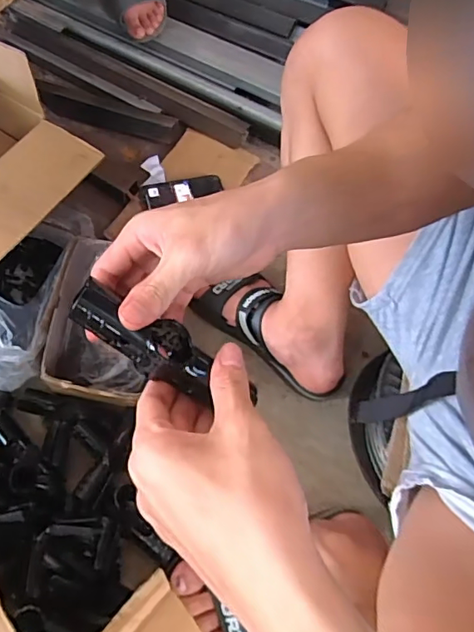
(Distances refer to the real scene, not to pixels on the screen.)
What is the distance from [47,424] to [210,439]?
470mm

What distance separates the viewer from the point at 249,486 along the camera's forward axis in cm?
26.8

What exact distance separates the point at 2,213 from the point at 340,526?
55.7 cm

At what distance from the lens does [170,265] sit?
309 millimetres

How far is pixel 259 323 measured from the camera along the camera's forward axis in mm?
704

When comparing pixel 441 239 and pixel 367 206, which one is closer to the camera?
pixel 367 206

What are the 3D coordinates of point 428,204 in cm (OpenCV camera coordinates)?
(13.8, -9.3, 40.8)

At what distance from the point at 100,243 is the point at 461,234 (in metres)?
0.43

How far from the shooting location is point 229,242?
1.040 feet

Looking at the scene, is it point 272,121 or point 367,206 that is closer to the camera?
point 367,206

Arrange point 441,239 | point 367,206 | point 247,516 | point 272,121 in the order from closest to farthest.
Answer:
point 247,516 < point 367,206 < point 441,239 < point 272,121

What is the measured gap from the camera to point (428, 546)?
1.578 feet

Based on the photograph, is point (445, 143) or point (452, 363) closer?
point (445, 143)

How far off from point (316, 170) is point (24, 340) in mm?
445

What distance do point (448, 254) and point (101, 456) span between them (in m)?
0.46

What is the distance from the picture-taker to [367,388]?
2.627ft

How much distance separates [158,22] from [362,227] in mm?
696

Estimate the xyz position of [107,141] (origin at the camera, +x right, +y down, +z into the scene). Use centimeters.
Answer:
(-24.3, -33.3, 85.7)

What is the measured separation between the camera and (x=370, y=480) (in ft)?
2.46

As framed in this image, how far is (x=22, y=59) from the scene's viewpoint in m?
0.59

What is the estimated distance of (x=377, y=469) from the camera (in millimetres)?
758

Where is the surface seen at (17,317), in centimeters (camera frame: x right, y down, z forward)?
(-29.4, -0.1, 62.5)

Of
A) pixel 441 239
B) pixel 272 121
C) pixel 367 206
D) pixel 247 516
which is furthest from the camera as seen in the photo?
pixel 272 121
